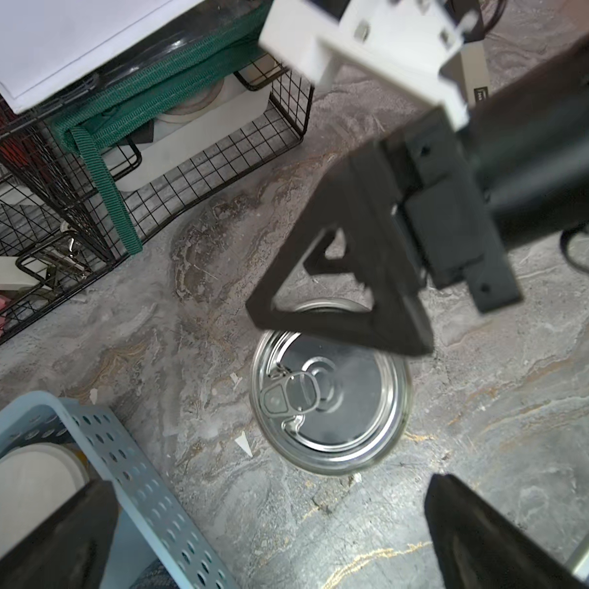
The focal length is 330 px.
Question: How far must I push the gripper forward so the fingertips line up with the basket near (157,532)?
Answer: About 4.8 centimetres.

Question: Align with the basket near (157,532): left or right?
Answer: Left.

